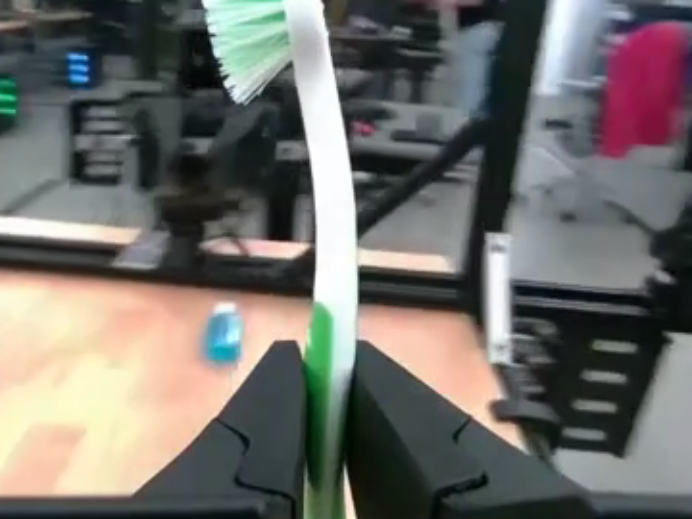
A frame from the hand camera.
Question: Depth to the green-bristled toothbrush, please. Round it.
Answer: 10 cm

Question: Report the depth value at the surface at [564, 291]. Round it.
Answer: 82 cm

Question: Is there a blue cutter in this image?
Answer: nope

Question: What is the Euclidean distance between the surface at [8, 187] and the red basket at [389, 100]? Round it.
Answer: not in the image

